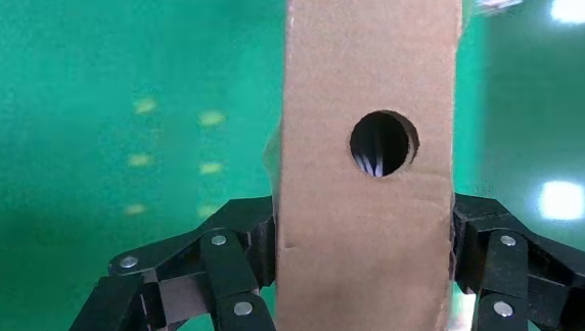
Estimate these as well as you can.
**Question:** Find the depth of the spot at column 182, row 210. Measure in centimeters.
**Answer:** Depth: 50.3 centimeters.

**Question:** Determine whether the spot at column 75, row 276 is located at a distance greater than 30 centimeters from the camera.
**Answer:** Yes

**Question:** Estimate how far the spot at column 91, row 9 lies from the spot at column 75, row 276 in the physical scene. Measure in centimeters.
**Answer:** It comes to 28.7 centimeters.

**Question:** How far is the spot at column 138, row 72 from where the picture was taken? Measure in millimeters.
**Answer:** About 514 millimeters from the camera.

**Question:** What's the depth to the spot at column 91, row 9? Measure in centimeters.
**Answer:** Around 51.4 centimeters.

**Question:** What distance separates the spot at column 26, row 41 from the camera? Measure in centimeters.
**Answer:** About 49.9 centimeters from the camera.

